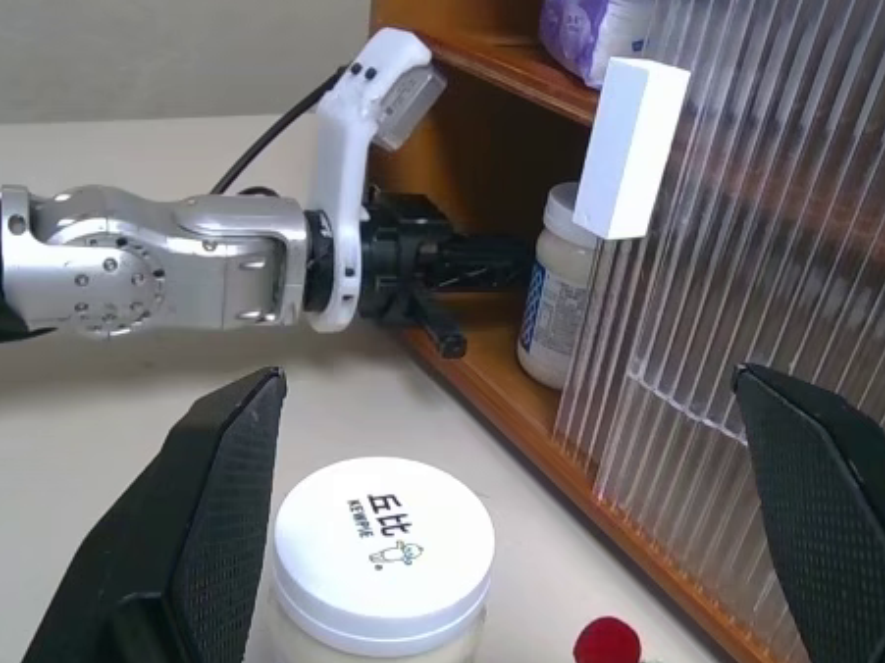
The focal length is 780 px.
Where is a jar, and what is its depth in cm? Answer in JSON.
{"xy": [383, 544], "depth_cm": 18.2}
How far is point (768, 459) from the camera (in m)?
0.10
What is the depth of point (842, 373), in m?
0.22
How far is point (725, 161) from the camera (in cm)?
23.4
